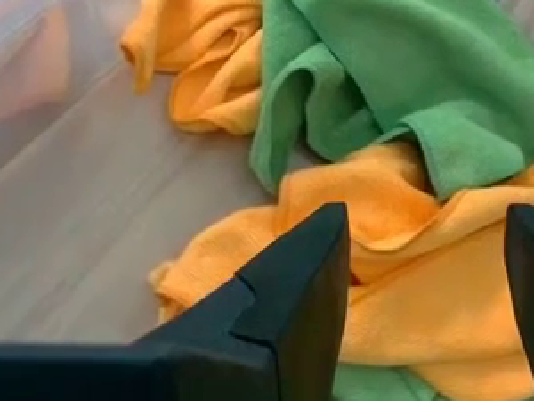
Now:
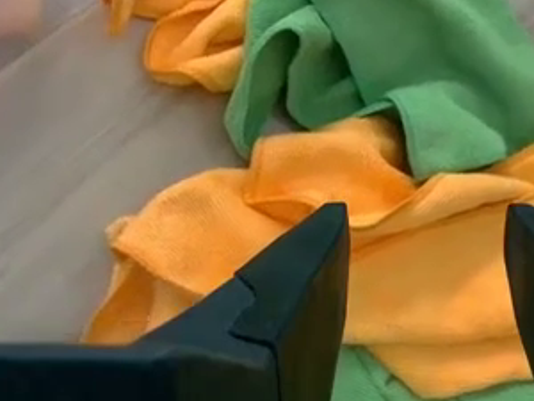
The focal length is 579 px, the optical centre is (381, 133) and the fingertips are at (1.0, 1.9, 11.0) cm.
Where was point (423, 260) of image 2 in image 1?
[455, 277]
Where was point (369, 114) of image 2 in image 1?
[387, 141]
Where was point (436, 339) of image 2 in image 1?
[477, 353]
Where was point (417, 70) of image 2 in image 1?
[428, 93]
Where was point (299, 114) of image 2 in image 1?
[321, 148]
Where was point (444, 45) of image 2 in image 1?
[451, 66]
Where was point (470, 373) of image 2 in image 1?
[513, 384]
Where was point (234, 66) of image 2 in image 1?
[253, 109]
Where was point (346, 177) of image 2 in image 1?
[371, 203]
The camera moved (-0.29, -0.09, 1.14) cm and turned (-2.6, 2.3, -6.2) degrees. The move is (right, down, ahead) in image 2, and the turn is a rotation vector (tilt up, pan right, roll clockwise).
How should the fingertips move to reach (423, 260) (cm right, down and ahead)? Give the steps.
Match in image 1: (455, 277)
Lens distortion: small
Corrected for the turn = (455, 277) rotated by (2.6, -2.3, 6.2) degrees = (417, 255)
Disparity in x = 417 - 423 = -6 px, too small to triangulate
Depth by eye ~ 32.7 cm
Right of the camera = (x - centre x) * depth / focal length = (423 - 381) * 32.7 / 579 = 2.4 cm
Down from the camera = (y - centre y) * depth / focal length = (260 - 133) * 32.7 / 579 = 7.2 cm
From the fingertips = (right, down, depth) - fingertips = (2.4, 7.2, 32.7) - (1.0, 1.9, 11.0) = (1.4, 5.3, 21.7) cm
Between the fingers? no
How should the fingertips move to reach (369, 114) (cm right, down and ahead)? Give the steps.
Match in image 1: (387, 141)
Lens distortion: small
Corrected for the turn = (387, 141) rotated by (2.6, -2.3, 6.2) degrees = (364, 114)
Disparity in x = 364 - 369 = -5 px, too small to triangulate
Depth by eye ~ 35.1 cm
Right of the camera = (x - centre x) * depth / focal length = (369 - 381) * 35.1 / 579 = -0.7 cm
Down from the camera = (y - centre y) * depth / focal length = (114 - 133) * 35.1 / 579 = -1.2 cm
From the fingertips = (right, down, depth) - fingertips = (-0.7, -1.2, 35.1) - (1.0, 1.9, 11.0) = (-1.7, -3.1, 24.1) cm
Between the fingers? no
